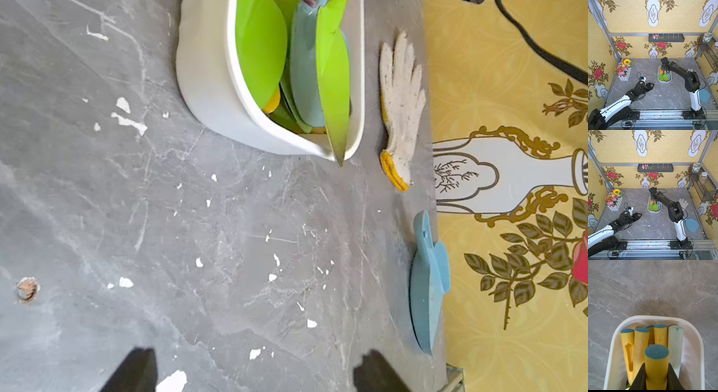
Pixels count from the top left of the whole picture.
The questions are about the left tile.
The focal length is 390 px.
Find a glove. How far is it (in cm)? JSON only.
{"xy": [400, 103], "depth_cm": 55.8}
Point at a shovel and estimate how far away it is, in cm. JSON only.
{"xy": [333, 72], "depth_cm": 29.6}
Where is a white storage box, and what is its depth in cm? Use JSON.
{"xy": [207, 54], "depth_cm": 22.3}
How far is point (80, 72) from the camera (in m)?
0.21
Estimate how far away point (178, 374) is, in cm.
23.8
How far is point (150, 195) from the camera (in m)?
0.24
